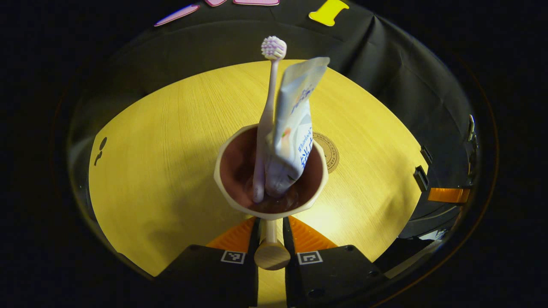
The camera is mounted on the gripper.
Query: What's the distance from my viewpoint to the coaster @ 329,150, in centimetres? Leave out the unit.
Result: 24.4
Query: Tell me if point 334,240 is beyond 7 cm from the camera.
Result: yes
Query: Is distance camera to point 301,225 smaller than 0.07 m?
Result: no
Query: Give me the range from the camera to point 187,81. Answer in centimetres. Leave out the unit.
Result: 31.5
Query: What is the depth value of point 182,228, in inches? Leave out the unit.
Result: 5.8
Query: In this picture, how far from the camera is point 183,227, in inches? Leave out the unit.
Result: 5.9
